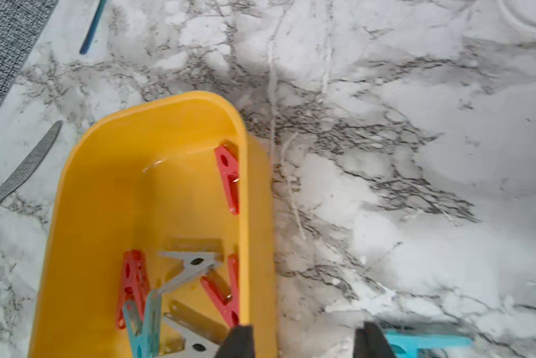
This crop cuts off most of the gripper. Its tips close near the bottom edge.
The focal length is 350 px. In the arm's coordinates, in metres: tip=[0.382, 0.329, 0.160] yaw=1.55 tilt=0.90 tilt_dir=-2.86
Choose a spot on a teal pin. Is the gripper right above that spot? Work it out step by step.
Teal pin: at (411, 347)
Spot straight below the gripper: (383, 320)
Offset right in the image ≈ 0.016 m
Offset up in the image ≈ -0.013 m
Image right, in the arm's axes = (cos(yaw), sin(yaw)) = (cos(1.55), sin(1.55)) = (0.021, 1.000)
Image up, in the arm's axes = (-sin(yaw), cos(yaw)) = (-1.000, 0.021)
Move = offset right × image right + offset up × image up = 0.016 × (0.021, 1.000) + (-0.013) × (-1.000, 0.021) = (0.013, 0.016) m
Goal = tip + move = (0.382, 0.329) + (0.013, 0.016) = (0.395, 0.345) m
Distance to move = √(0.013² + 0.016²) = 0.021 m
Lined up (within 0.02 m)? 0.021 ≥ 0.02, so no
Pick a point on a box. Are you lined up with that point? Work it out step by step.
Box: at (117, 169)
Spot straight below the gripper: (383, 320)
Offset right in the image ≈ -0.211 m
Offset up in the image ≈ 0.104 m
Image right, in the arm's axes = (cos(yaw), sin(yaw)) = (cos(1.55), sin(1.55)) = (0.021, 1.000)
Image up, in the arm's axes = (-sin(yaw), cos(yaw)) = (-1.000, 0.021)
Move = offset right × image right + offset up × image up = -0.211 × (0.021, 1.000) + 0.104 × (-1.000, 0.021) = (-0.108, -0.209) m
Goal = tip + move = (0.382, 0.329) + (-0.108, -0.209) = (0.274, 0.120) m
Distance to move = √((-0.108)² + (-0.209)²) = 0.235 m
Lined up (within 0.02 m)? 0.235 ≥ 0.02, so no
